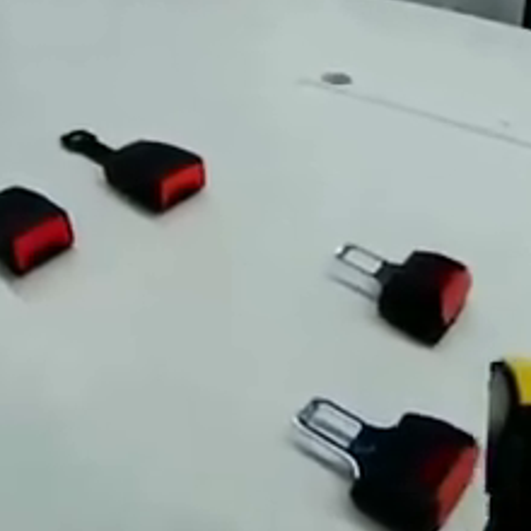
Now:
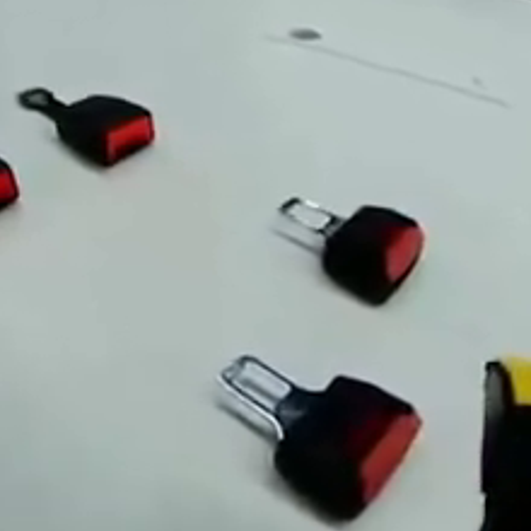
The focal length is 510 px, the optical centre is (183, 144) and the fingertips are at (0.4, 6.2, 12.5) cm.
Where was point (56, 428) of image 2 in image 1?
[133, 471]
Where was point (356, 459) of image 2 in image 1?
[429, 490]
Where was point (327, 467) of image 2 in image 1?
[403, 498]
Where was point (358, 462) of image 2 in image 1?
[431, 493]
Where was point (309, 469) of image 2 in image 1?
[386, 501]
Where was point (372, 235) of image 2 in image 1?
[426, 279]
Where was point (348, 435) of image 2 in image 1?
[420, 468]
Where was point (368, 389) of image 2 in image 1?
[435, 424]
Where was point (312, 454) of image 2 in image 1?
[389, 488]
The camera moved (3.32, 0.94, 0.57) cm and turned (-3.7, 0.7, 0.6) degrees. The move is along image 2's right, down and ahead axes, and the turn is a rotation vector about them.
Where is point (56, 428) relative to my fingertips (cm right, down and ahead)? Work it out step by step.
Match in image 1: (133, 471)
Lens distortion: too large to triangulate
Depth by eye ~ 19.6 cm
Right of the camera ~ -5.6 cm
Down from the camera ~ 12.6 cm
Offset = (right, down, depth) - fingertips = (-5.6, 12.6, 19.6) - (0.4, 6.2, 12.5) = (-6.0, 6.4, 7.1) cm
Between the fingers? no
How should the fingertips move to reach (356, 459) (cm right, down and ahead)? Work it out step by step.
Match in image 1: (429, 490)
Lens distortion: too large to triangulate
Depth by eye ~ 15.2 cm
Right of the camera ~ 6.3 cm
Down from the camera ~ 11.5 cm
Offset = (right, down, depth) - fingertips = (6.3, 11.5, 15.2) - (0.4, 6.2, 12.5) = (5.9, 5.3, 2.7) cm
Between the fingers? no
